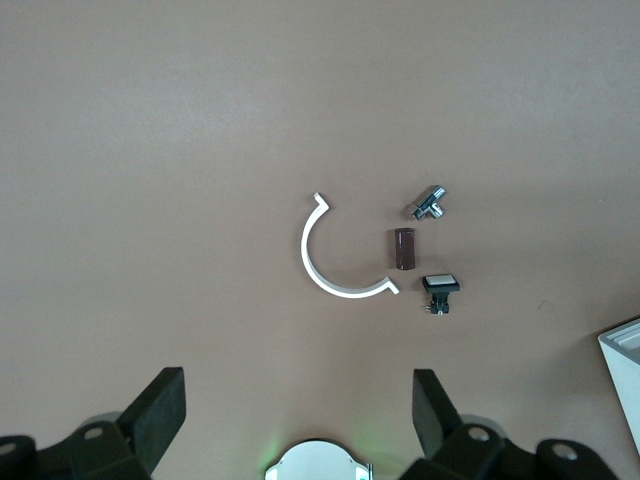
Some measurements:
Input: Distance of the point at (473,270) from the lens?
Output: 24.5 inches
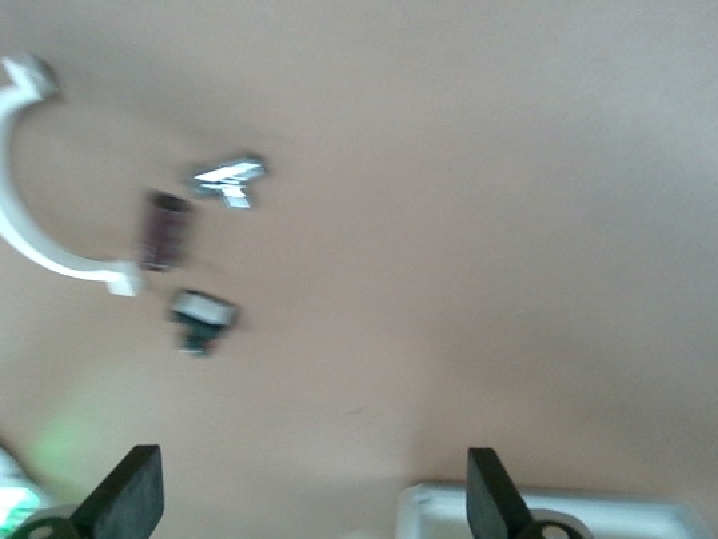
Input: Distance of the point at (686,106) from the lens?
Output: 14.5 inches
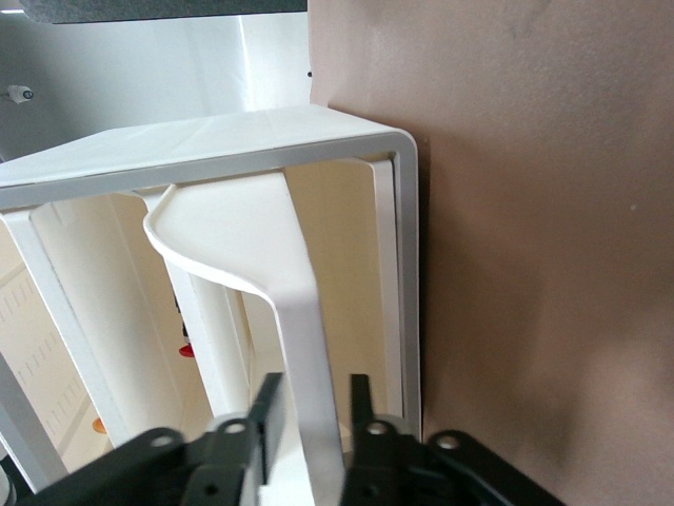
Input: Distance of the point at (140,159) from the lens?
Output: 9.4 inches
